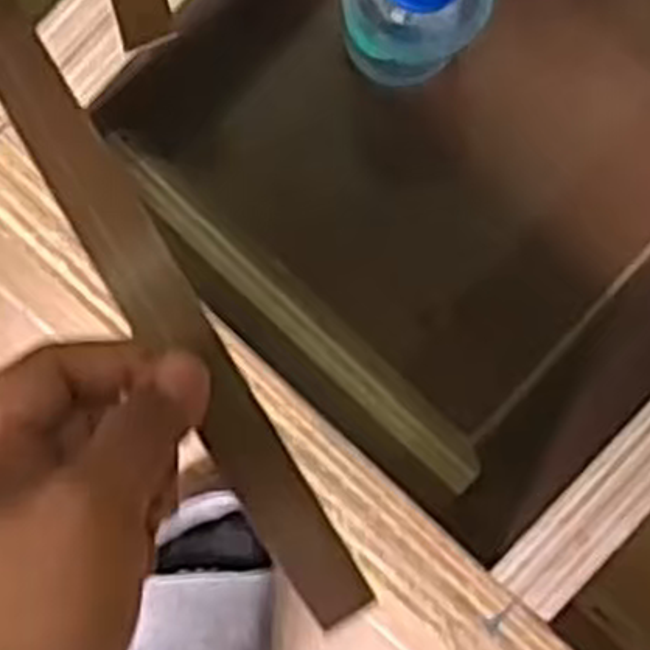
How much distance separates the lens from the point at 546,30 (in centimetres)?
62.7

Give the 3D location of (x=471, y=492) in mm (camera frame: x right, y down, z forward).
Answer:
(75, 85, 609)

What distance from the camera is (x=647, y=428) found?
0.51 metres

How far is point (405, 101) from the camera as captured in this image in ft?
2.08

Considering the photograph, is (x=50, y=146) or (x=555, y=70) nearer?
(x=50, y=146)

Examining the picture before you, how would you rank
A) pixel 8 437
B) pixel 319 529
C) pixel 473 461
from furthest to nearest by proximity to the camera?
pixel 473 461 > pixel 319 529 > pixel 8 437

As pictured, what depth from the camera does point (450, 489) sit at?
2.008 feet

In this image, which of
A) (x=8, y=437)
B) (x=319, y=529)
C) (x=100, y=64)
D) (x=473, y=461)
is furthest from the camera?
(x=473, y=461)

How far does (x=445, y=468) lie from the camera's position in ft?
2.02

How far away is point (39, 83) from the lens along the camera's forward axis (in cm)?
38.6

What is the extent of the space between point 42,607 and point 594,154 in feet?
1.39

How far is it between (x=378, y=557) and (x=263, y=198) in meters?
0.21

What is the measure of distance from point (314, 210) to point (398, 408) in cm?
11.9

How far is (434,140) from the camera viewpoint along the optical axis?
2.097 ft

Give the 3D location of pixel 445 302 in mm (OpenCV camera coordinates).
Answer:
(68, -13, 660)

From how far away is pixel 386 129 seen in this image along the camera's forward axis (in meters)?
0.64

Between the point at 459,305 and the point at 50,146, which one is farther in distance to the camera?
the point at 459,305

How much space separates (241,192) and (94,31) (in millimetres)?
172

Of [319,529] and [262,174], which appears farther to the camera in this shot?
[262,174]

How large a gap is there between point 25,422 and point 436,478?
30.2cm

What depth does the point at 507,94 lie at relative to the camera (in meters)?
0.63

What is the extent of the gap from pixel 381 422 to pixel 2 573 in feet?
1.03

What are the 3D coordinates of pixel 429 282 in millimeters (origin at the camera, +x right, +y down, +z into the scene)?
(59, -24, 658)
